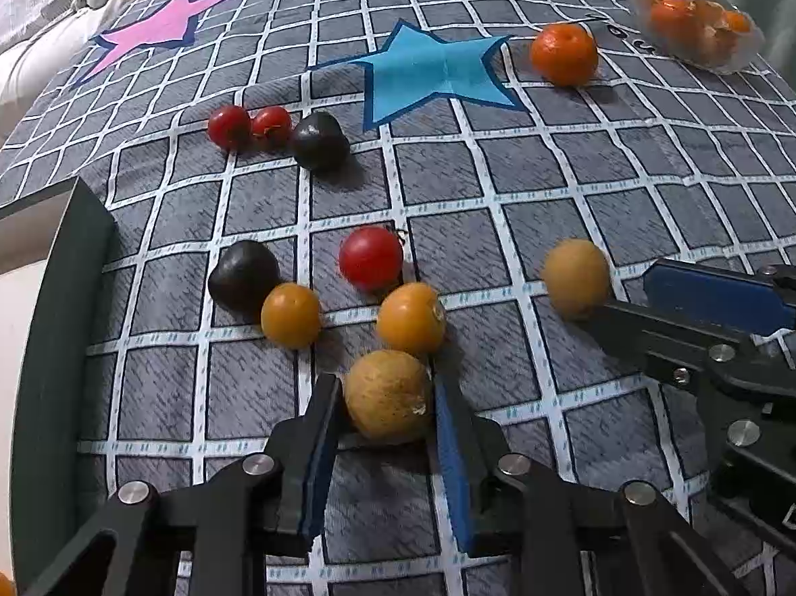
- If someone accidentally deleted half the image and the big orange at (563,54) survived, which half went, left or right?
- Left
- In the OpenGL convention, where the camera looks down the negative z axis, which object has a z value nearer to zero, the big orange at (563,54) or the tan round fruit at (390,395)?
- The tan round fruit
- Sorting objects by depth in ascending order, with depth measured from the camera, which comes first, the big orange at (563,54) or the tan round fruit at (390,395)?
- The tan round fruit
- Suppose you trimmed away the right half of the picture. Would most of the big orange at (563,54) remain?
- No
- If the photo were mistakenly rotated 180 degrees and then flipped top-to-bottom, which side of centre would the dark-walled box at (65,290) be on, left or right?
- Right
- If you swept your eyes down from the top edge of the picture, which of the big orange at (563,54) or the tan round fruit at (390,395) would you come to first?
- The big orange
